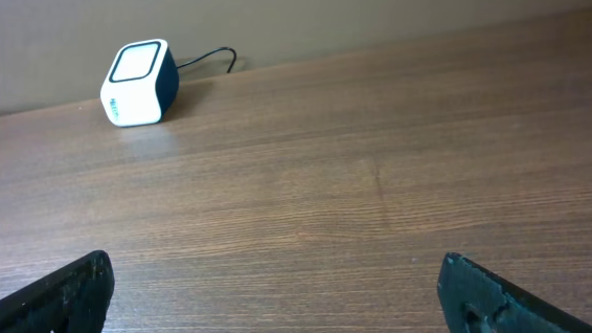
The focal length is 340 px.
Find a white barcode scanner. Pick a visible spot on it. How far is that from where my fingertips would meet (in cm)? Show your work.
Where the fingertips would meet: pixel (275, 268), depth ≈ 9.5 cm
White barcode scanner: pixel (140, 85), depth ≈ 47.5 cm
Forward = object depth - fingertip depth = 47.5 - 9.5 = 38.0 cm
Right of the fingertips ≈ -19.0 cm
Down from the fingertips ≈ -11.6 cm
Straight-line distance = sqrt(forward^2 + right^2 + down^2) = sqrt(38.0^2 + (-19.0)^2 + (-11.6)^2) = 44.0 cm
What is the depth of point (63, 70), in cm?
62.3
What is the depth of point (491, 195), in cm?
27.9
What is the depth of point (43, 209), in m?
0.383
